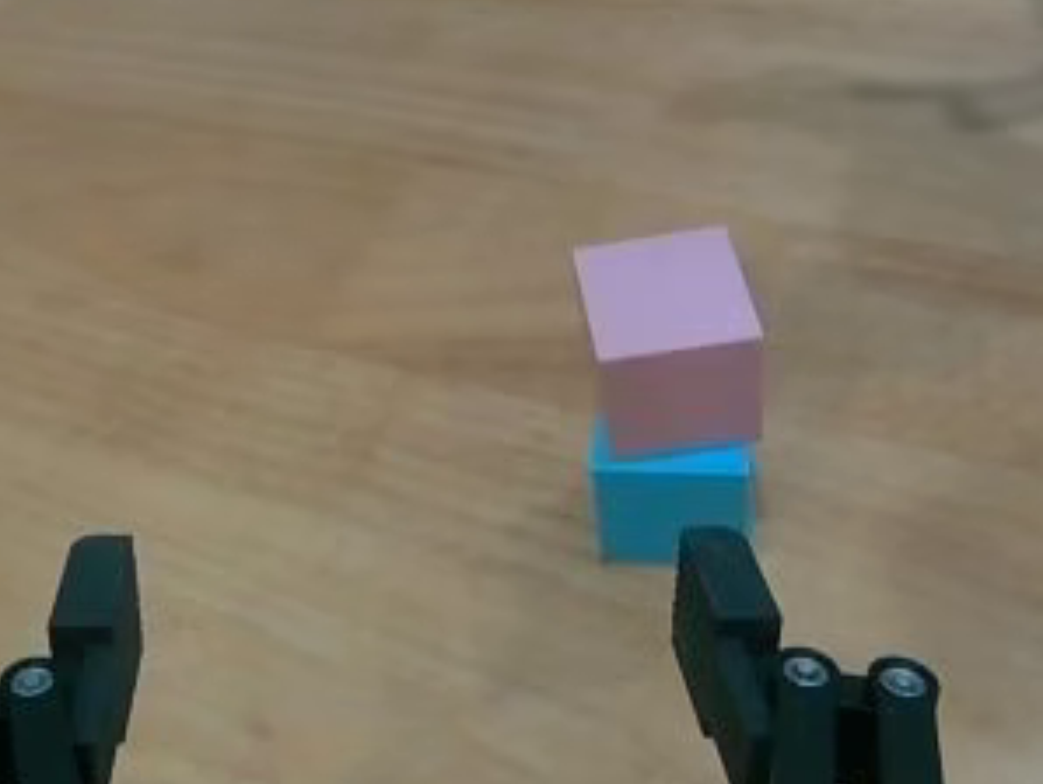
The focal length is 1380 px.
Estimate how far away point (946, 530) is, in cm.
27.3
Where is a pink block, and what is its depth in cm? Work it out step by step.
Position in the image: (673, 323)
Opposite edges: (659, 235), (691, 446)
Size in the image = sqrt((691 - 659)^2 + (446 - 235)^2) = 213 px
Physical size: about 4.0 cm
Distance = focal length * physical size / size in the image = 1380 * 4.0 / 213 = 25.9 cm
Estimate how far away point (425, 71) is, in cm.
43.3
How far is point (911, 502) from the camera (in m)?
0.28
